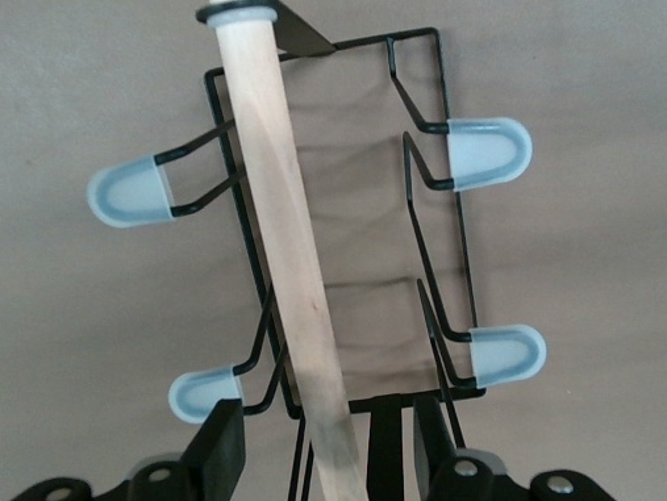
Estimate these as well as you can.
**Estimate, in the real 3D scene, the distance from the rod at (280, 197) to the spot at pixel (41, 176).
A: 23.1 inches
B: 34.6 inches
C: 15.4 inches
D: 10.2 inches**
D

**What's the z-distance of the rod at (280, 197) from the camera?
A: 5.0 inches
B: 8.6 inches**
A

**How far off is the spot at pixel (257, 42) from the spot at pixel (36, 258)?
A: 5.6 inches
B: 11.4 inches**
B

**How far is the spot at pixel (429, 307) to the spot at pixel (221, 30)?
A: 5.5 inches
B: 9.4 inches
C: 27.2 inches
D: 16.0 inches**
B

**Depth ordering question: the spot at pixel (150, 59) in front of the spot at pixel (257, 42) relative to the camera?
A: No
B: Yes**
A

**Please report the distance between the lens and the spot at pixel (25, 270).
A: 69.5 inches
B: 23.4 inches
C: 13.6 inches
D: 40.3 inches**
C

